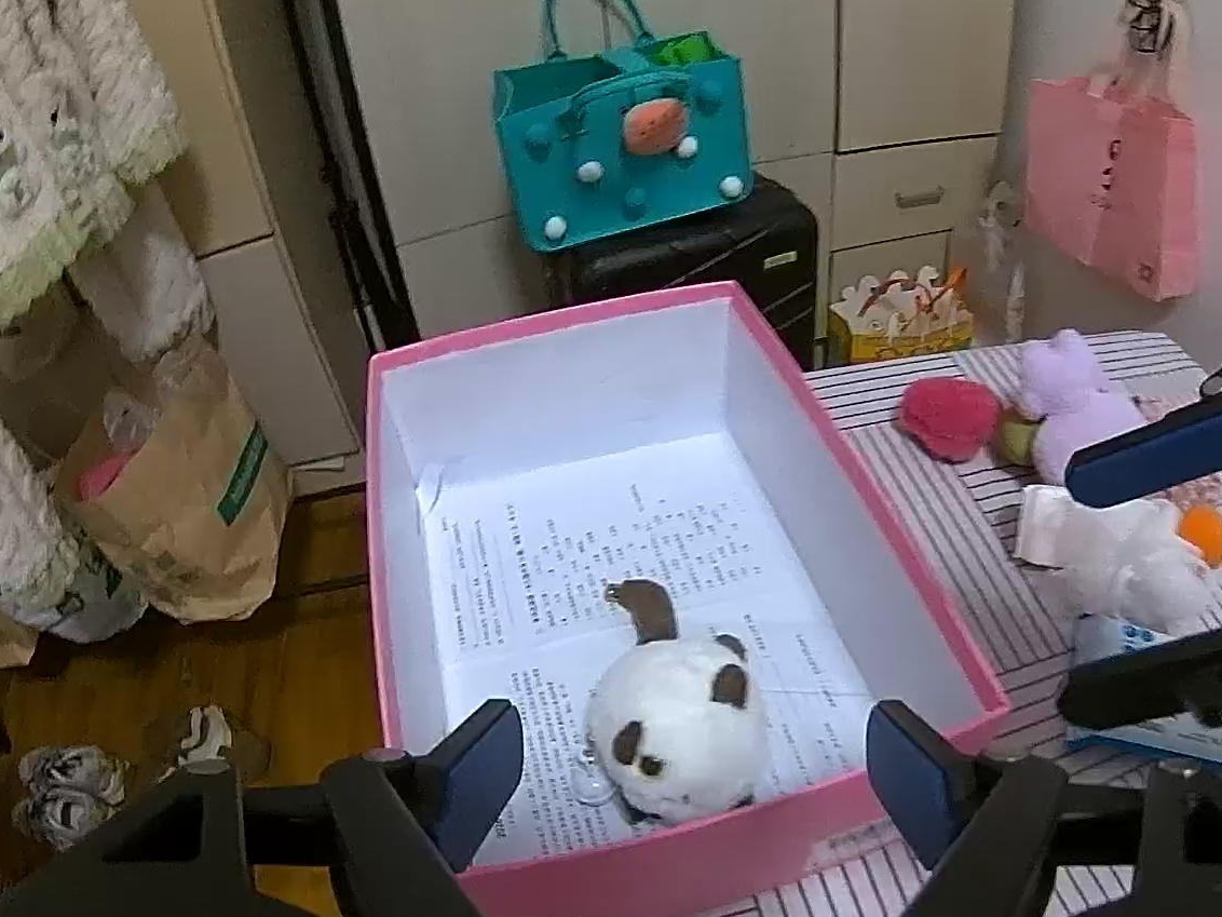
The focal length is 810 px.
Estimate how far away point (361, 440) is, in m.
1.360
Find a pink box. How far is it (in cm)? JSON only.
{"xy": [906, 551], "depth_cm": 30.1}
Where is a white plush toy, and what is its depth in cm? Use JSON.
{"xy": [679, 725], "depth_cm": 29.6}
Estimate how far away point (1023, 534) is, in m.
0.418
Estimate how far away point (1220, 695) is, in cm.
12.6
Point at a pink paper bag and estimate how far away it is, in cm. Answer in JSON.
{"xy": [1111, 176], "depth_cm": 94.3}
